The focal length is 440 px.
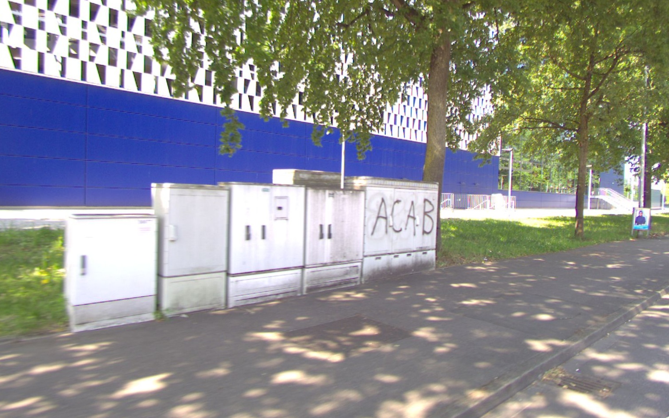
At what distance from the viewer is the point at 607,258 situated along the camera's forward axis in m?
11.4

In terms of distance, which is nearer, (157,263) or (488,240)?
(157,263)

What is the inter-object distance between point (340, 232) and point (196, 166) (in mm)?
15662

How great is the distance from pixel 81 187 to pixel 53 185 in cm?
98

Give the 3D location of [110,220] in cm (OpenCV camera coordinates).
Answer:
(-223, 11, 434)

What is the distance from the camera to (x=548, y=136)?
770 inches

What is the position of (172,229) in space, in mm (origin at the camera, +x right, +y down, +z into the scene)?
(-1756, 213, 4724)

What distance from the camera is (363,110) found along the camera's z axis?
13.5 m

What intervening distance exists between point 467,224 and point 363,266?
39.9 feet

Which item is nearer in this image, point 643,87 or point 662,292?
point 662,292

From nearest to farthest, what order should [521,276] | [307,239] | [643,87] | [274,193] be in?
1. [274,193]
2. [307,239]
3. [521,276]
4. [643,87]

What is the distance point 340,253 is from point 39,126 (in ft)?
49.4

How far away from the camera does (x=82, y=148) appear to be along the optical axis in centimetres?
1712

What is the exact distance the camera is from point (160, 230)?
4.82 metres

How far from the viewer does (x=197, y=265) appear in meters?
4.96

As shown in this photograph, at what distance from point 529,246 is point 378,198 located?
24.7 ft

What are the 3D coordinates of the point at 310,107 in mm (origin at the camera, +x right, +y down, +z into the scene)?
(-596, -2425, 10987)

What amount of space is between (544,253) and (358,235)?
284 inches

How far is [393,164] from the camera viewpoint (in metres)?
30.7

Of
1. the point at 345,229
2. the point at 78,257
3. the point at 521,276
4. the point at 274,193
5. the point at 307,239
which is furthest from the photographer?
the point at 521,276

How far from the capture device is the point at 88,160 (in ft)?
56.8

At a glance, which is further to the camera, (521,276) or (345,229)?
(521,276)

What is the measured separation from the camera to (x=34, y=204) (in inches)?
634
